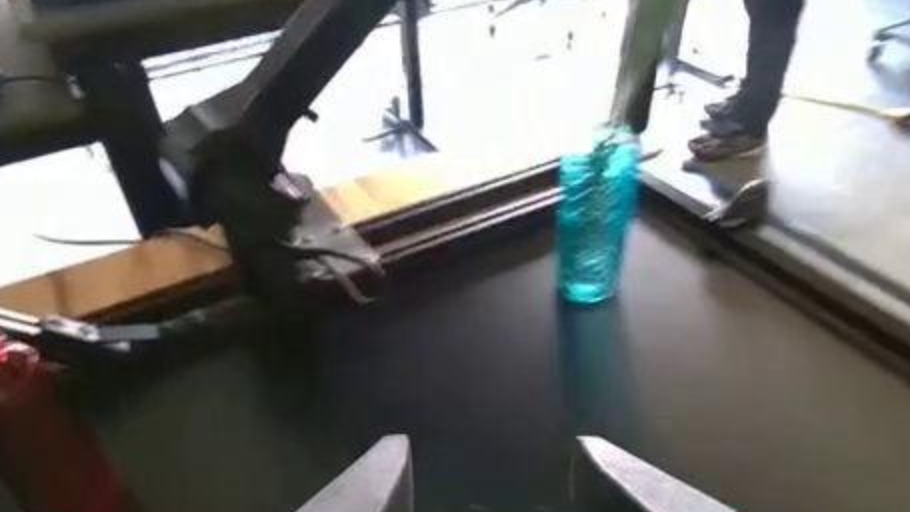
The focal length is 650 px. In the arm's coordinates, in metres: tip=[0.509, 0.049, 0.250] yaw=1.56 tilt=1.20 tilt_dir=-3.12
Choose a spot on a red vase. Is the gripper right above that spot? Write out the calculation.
Red vase: pixel (31, 451)
Spot straight below the gripper: below the picture
Gap right in the picture ≈ -0.248 m
Gap up in the picture ≈ 0.152 m
Picture right, in the arm's axes = (cos(yaw), sin(yaw)) = (cos(1.56), sin(1.56)) = (0.011, 1.000)
Picture up, in the arm's axes = (-sin(yaw), cos(yaw)) = (-1.000, 0.011)
Move = gap right × picture right + gap up × picture up = -0.248 × (0.011, 1.000) + 0.152 × (-1.000, 0.011) = (-0.155, -0.246) m
Goal = tip + move = (0.509, 0.049) + (-0.155, -0.246) = (0.354, -0.197) m
Distance to move = √((-0.155)² + (-0.246)²) = 0.291 m
Lined up (within 0.02 m)? 0.291 ≥ 0.02, so no
